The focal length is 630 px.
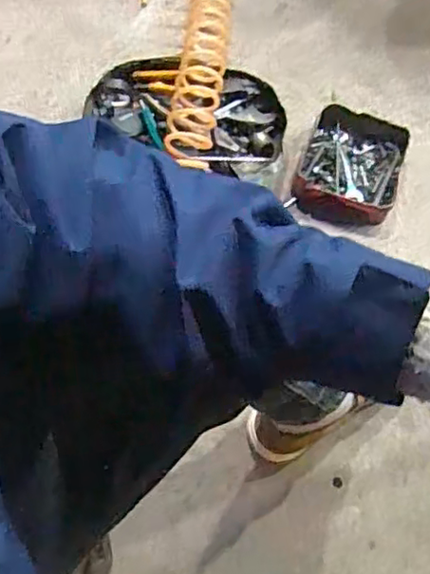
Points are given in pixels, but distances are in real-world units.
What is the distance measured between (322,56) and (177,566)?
0.83m

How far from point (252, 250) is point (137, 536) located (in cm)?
63.3

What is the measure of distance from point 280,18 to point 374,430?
702mm

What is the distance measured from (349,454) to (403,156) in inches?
18.05

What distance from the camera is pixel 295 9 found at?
1108 mm

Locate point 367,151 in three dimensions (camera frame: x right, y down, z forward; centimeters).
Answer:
(24.0, -21.4, 100.2)

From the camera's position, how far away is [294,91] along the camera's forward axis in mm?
1042

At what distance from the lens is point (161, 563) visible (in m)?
0.81

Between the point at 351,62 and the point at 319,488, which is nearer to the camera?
the point at 319,488

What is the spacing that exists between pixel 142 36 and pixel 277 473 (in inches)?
30.08

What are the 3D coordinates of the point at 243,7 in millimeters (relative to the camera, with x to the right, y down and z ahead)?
(49, -483, 1096)

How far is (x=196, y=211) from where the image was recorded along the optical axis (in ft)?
1.12

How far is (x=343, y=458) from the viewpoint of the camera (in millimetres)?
864

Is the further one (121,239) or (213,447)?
(213,447)

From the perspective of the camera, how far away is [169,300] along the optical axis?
0.36m

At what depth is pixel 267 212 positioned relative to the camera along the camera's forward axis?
0.34 metres

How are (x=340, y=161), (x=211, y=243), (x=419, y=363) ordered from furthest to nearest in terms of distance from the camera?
1. (x=340, y=161)
2. (x=211, y=243)
3. (x=419, y=363)

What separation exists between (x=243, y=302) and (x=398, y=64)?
0.92 metres

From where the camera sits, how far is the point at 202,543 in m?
0.83

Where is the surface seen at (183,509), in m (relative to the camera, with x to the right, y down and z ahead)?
(-0.042, 0.300, 0.854)

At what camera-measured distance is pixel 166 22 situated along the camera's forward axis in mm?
1111

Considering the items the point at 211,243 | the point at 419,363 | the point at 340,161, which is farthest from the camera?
the point at 340,161

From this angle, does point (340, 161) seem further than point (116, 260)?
Yes
